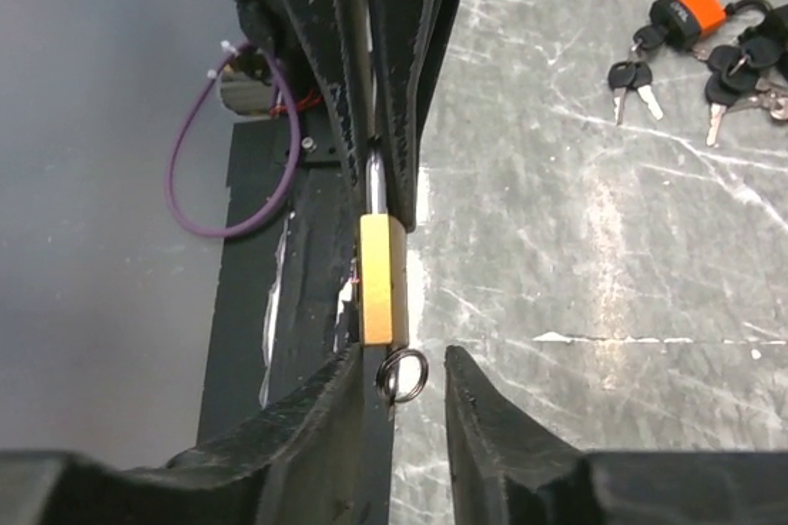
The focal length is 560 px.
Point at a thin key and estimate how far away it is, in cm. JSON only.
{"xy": [621, 73], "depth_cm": 45.8}
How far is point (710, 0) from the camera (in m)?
0.45
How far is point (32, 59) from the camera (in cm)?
58.9
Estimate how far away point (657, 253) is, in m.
0.42
